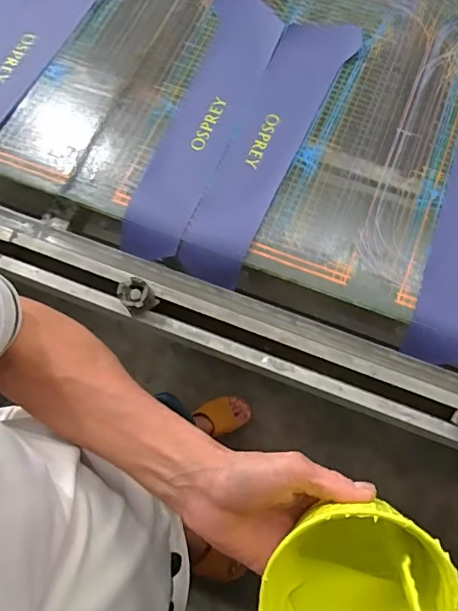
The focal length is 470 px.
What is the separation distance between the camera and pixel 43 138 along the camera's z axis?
66.8 centimetres

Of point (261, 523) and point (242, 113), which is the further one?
point (242, 113)

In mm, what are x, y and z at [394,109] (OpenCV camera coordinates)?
(232, -270, 604)

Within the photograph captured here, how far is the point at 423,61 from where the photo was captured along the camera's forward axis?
614mm

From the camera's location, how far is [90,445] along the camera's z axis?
36.1 centimetres

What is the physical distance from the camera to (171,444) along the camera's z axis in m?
0.340

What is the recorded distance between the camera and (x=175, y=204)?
607mm

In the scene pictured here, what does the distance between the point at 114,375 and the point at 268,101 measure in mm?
446

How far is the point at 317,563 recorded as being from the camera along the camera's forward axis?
0.312 metres

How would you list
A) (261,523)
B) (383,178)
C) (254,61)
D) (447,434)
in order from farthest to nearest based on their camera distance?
(254,61), (383,178), (447,434), (261,523)

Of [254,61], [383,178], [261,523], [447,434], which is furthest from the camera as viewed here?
[254,61]

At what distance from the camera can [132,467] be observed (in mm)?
348

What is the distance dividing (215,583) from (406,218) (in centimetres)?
92.9

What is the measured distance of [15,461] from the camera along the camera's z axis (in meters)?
0.258

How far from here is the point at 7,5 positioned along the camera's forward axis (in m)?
0.726

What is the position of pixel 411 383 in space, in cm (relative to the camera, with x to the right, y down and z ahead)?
(20.5, 8.5, 49.1)

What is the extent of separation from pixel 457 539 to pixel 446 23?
1.114 metres

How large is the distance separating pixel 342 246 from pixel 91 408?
0.351 m

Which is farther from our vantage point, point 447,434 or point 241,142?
point 241,142

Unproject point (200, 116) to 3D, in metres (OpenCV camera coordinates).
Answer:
(-0.031, -0.260, 0.639)

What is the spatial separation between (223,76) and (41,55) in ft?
0.863

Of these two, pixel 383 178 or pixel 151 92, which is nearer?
pixel 383 178

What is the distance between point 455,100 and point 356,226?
9.32 inches
